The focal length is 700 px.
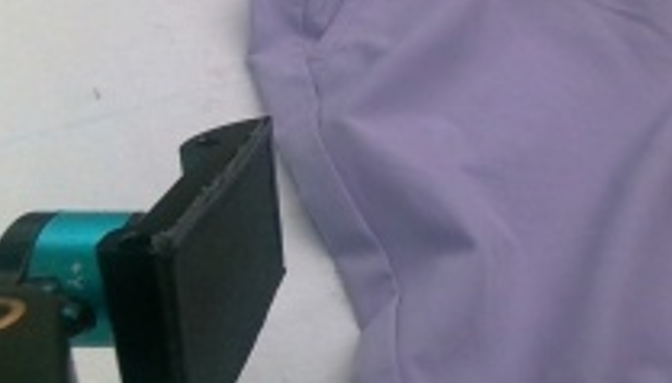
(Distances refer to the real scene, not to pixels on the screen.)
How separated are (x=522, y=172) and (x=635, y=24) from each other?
0.412ft

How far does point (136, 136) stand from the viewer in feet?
0.751

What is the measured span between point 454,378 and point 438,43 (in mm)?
143

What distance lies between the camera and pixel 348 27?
0.271m

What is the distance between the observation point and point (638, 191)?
0.222m

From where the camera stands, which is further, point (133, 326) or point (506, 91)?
point (506, 91)

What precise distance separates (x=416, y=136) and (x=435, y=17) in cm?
6.7

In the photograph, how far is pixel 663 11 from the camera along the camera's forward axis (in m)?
0.307

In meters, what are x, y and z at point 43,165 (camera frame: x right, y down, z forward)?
(-0.084, -0.008, 0.218)

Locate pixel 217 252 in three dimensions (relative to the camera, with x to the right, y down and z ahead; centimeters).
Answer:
(-1.3, 0.7, 8.5)

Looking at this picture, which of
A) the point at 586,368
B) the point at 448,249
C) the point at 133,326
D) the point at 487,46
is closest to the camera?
the point at 133,326

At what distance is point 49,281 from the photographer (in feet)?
0.269

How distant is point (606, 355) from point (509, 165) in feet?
0.240

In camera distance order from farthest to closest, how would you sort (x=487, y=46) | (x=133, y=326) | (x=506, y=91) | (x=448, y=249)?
(x=487, y=46)
(x=506, y=91)
(x=448, y=249)
(x=133, y=326)

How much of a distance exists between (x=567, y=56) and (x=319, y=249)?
0.145 m

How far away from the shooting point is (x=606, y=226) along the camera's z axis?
0.211m

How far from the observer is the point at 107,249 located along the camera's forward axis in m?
0.076

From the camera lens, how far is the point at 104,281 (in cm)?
7.7

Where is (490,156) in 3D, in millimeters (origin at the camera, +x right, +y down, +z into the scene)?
(52, -12, 231)

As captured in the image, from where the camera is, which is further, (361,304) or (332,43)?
(332,43)

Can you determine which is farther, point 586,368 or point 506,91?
point 506,91

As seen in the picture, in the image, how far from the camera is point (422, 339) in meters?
0.181

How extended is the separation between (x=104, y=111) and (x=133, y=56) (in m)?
0.031
